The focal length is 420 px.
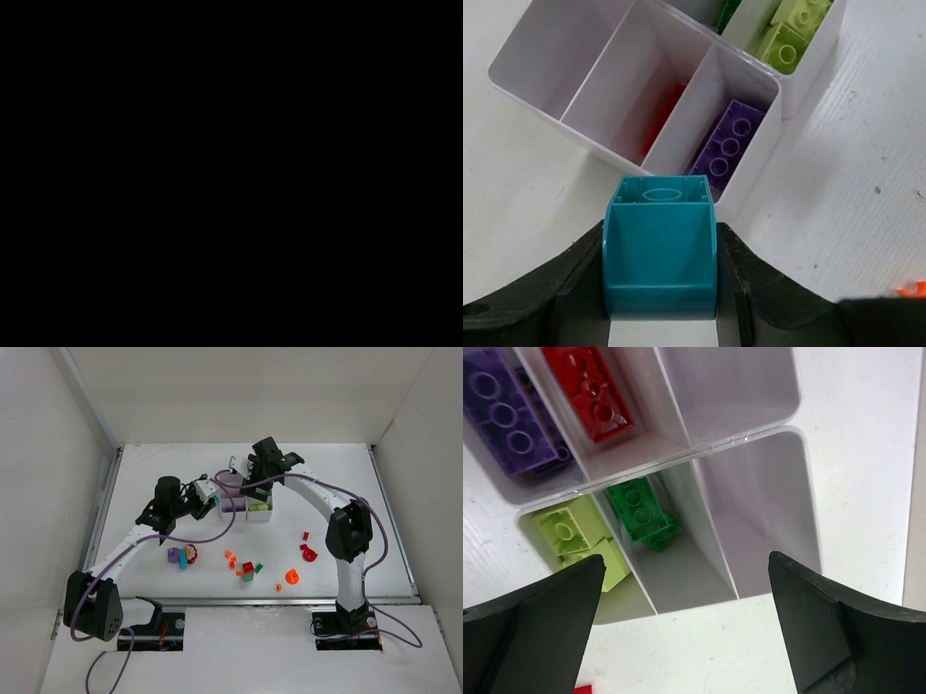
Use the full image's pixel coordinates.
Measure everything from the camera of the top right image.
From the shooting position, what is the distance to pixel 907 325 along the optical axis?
3.3 centimetres

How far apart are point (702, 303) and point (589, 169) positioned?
0.858 ft

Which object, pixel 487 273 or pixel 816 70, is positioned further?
pixel 487 273

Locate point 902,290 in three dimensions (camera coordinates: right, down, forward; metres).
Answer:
(0.142, 0.080, 0.287)

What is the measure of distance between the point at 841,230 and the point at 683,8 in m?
0.193

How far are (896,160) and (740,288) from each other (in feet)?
0.864

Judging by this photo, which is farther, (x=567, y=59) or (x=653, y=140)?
(x=653, y=140)

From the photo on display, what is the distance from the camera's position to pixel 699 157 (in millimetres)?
290

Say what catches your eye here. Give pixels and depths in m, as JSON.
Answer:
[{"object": "teal plastic brick", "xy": [659, 248], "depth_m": 0.121}]

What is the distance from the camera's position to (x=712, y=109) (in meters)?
0.305

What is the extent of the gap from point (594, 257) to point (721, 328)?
0.039 meters

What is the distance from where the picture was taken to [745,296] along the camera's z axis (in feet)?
0.265

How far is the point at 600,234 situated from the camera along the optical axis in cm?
12.6

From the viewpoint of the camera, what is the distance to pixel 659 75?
0.318 metres

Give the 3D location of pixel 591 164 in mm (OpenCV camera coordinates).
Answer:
(-89, -7, 359)

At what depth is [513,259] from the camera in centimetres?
34.9

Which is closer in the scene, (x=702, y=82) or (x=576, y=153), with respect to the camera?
(x=702, y=82)

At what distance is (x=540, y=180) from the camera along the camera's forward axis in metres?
0.365
